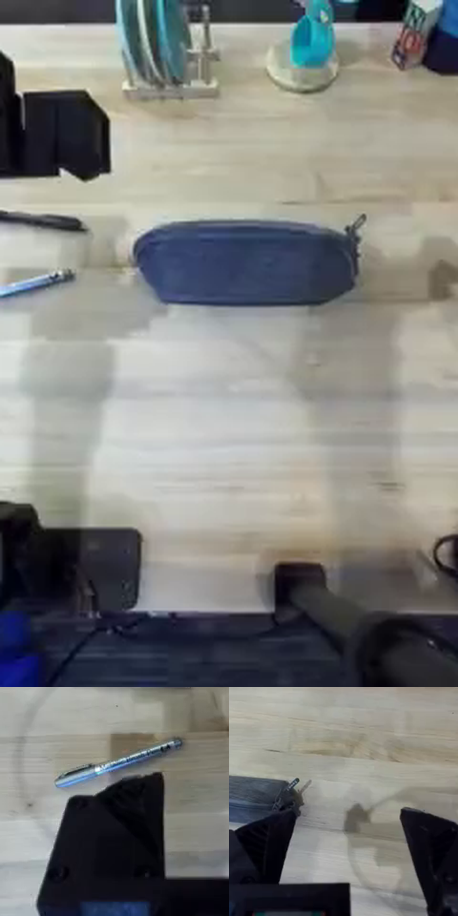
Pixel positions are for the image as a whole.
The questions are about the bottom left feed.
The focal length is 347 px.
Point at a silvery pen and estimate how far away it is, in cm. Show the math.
Pixel: (118, 762)
Opposite edges: (54, 782), (182, 740)
Apparent size = √((182 - 54)² + (782 - 740)²) = 135 px
True size ≈ 14.5 cm
Distance = focal length · true size / apparent size = 347 · 14.5 / 135 = 37.3 cm
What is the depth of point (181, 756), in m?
0.384
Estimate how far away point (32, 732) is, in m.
0.370
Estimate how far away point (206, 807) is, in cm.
39.3
